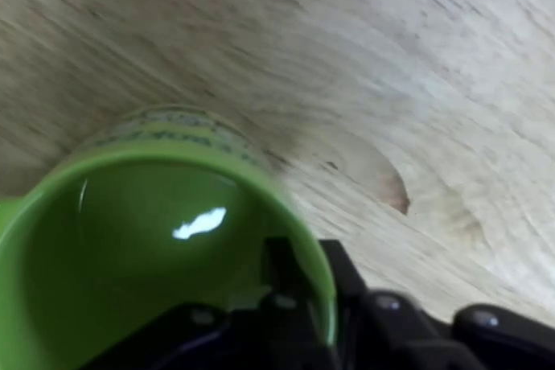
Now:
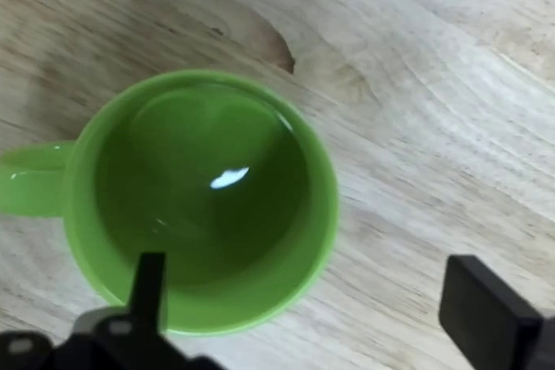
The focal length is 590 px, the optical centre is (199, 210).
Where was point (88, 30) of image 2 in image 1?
hidden
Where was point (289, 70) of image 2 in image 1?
[403, 211]
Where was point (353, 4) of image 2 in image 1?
[479, 149]
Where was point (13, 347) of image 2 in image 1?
on the gripper
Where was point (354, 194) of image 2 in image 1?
hidden
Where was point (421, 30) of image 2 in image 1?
[544, 180]
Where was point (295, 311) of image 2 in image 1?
out of view
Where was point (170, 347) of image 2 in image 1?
on the gripper
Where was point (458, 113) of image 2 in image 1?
out of view
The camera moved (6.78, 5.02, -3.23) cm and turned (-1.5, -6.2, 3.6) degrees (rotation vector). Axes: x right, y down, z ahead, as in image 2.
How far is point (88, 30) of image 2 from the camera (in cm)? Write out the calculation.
Match in image 1: hidden, so can't triangulate
Estimated depth: about 25.9 cm
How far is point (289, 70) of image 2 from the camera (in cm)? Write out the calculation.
Match in image 1: (403, 211)
Lens distortion: small
With the camera's turn undone = (403, 211) rotated by (1.5, 6.2, -3.6) degrees = (477, 180)
Shift in x = 477 - 289 = 188 px
Pixels from centre = 477 - 199 = 278 px
Depth = (focal length * move right - pixels from centre * move ahead) / shift = (590 * 6.78 - 278 * (-3.23)) / 188 = (4000.2 - (-897.94)) / 188 = 4898.14 / 188 = 26.1 cm
